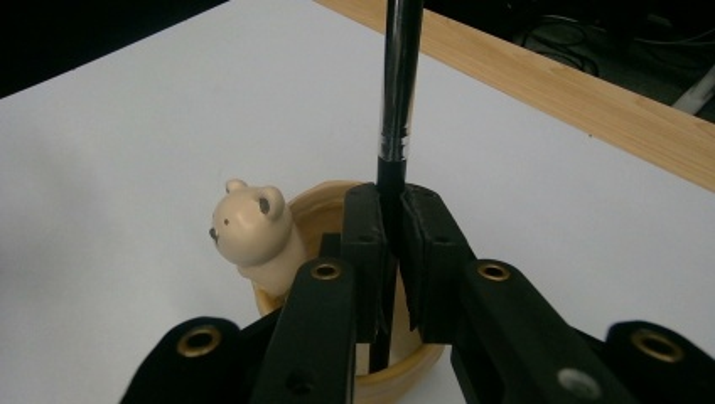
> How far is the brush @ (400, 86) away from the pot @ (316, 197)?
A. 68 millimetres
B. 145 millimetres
A
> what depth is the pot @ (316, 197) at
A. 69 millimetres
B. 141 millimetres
B
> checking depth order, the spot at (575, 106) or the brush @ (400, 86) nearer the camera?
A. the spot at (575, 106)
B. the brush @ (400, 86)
B
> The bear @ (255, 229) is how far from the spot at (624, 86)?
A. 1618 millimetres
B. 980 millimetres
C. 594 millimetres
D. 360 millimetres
A
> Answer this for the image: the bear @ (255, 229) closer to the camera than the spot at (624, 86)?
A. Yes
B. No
A
